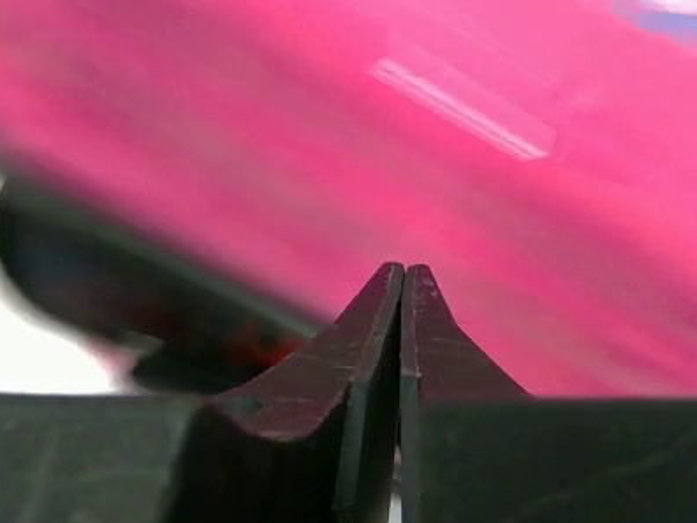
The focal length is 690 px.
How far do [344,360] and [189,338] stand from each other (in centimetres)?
25.2

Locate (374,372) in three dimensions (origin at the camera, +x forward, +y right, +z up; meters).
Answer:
(0.091, 0.003, -0.014)

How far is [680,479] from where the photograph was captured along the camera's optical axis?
0.031 metres

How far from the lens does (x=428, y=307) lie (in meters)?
0.116

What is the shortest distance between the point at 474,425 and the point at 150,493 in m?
0.015

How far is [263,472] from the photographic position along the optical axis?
46 mm

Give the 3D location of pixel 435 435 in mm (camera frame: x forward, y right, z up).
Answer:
(34, 4, -8)

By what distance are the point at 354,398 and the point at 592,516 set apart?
0.052m

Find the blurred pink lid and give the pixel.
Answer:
[381,39]

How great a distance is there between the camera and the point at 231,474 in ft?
0.132

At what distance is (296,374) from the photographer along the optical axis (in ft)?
0.293

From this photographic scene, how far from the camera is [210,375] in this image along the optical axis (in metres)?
0.338

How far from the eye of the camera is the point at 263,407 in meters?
0.077

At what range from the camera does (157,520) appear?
3.3 cm
